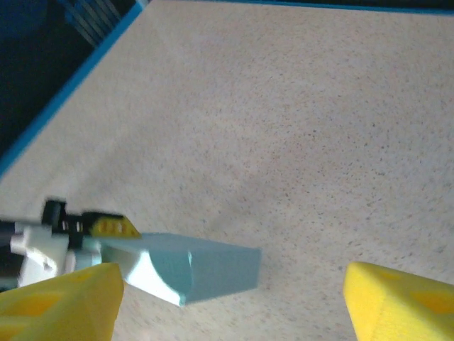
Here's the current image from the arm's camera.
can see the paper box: yes
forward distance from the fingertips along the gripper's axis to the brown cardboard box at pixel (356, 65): not in the image
